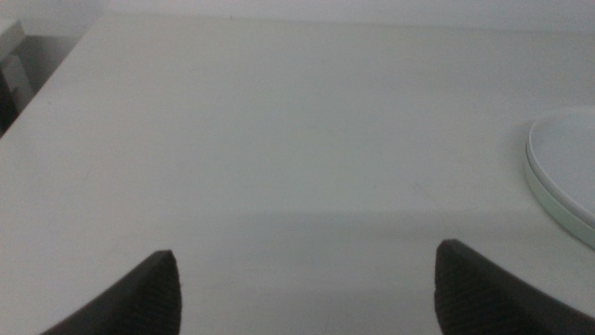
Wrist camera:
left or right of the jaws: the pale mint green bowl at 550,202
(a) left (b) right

(b) right

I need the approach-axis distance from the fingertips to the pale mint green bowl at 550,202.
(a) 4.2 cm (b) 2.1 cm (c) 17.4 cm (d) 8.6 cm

(c) 17.4 cm

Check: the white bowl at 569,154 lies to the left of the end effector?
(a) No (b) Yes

(a) No

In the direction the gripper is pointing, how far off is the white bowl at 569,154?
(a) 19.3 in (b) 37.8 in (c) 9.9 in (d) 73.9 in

(c) 9.9 in

